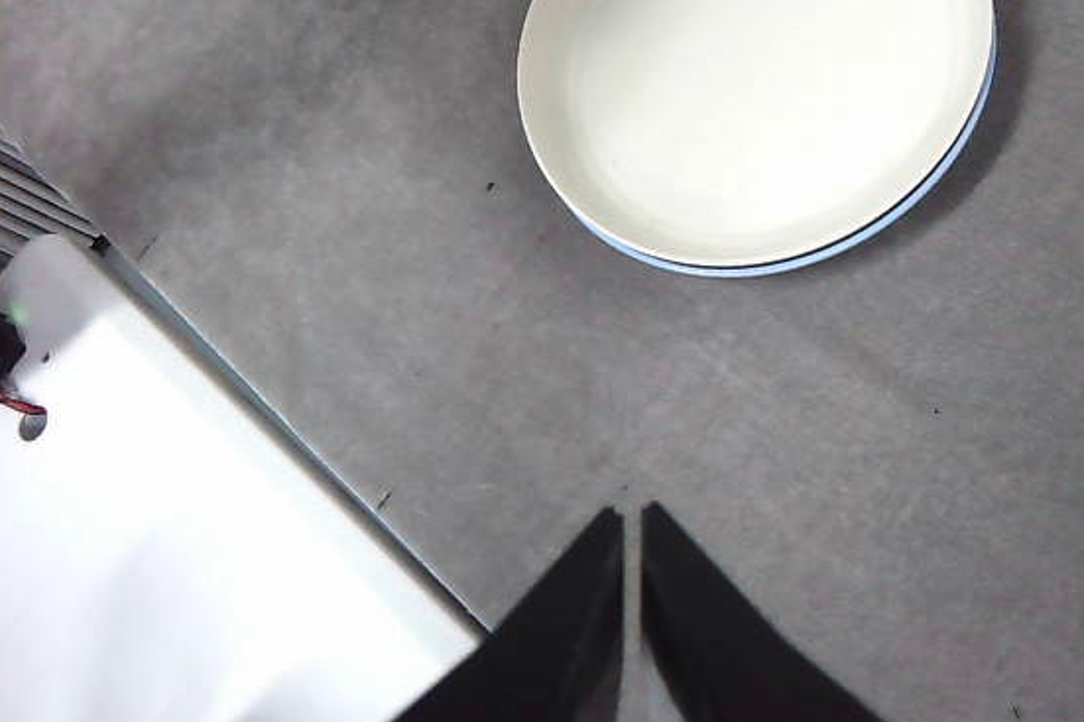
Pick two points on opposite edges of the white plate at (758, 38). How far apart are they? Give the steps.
Actual span ≈ 20.7 cm
Opposite edges: (520, 60), (988, 60)
Apparent span = 988 - 520 = 468 px
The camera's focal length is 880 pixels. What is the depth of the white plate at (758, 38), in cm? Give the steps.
Distance = focal length · actual span / apparent span = 880 · 20.7 / 468 = 38.9 cm
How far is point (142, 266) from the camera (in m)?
0.49
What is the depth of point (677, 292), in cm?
39.0
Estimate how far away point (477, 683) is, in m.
0.08
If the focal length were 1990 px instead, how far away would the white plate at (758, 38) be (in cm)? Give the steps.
Distance = focal length · actual span / apparent span = 1990 · 20.7 / 468 = 88.0 cm
